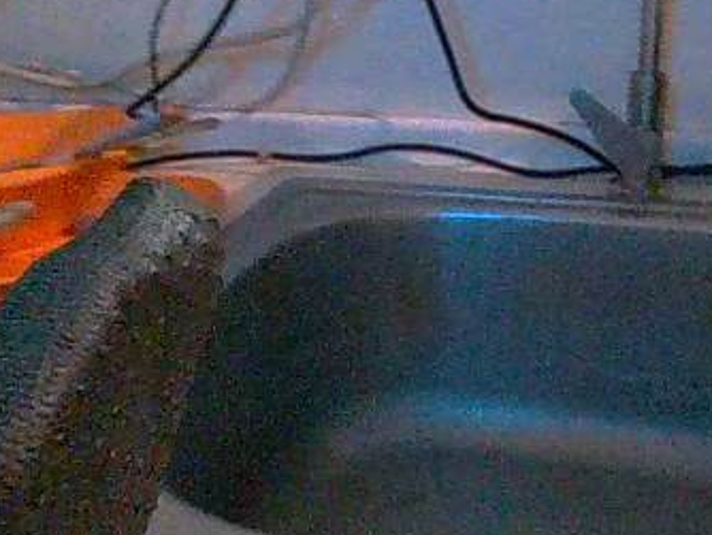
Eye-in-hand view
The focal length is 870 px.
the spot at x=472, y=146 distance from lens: 63.4 centimeters
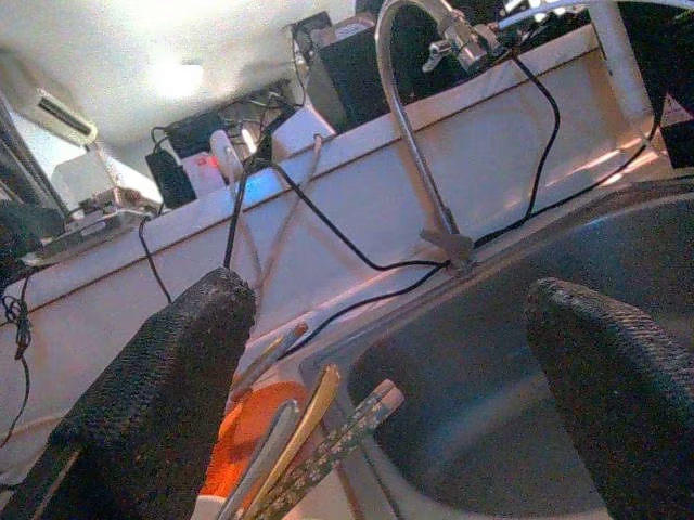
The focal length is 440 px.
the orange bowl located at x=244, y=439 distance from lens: 38.4 centimeters
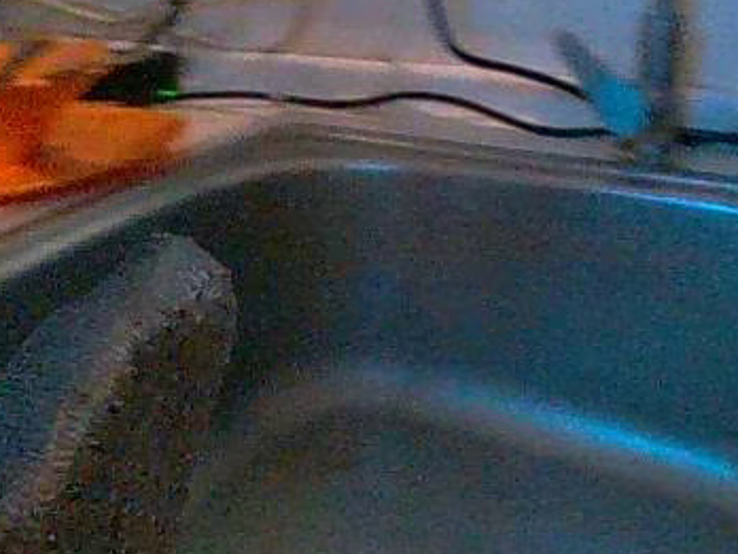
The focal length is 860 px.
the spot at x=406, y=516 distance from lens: 47.8 centimeters
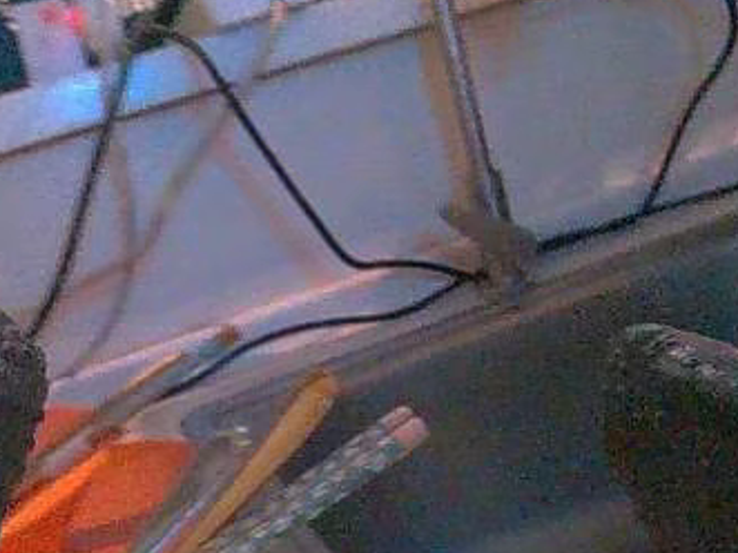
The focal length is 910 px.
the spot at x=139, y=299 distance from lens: 61.1 centimeters
